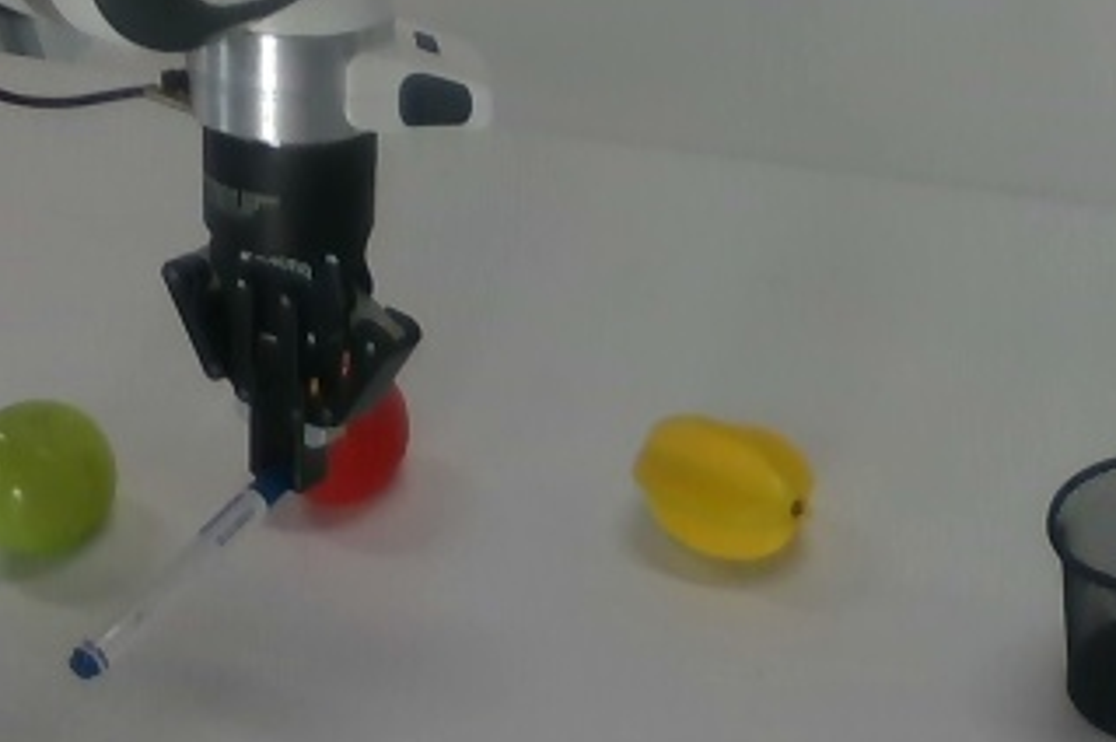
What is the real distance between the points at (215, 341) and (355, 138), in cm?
12.8
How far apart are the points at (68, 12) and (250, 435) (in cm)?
25.9
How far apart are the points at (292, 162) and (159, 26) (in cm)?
11.8
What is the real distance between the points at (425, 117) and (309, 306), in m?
0.104
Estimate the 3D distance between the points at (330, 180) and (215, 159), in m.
0.051
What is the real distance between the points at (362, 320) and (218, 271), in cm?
7.9
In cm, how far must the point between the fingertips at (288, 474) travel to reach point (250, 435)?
2.7
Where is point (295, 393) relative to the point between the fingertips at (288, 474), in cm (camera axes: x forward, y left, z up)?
-3.6, -1.1, 4.0
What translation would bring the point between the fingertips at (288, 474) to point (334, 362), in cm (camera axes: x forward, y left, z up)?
-3.0, -2.7, 5.4
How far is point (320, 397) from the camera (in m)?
0.965
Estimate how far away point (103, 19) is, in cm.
79.2
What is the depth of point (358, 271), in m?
0.945
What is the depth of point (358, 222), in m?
0.933
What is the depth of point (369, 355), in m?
0.933
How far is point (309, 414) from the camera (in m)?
0.965
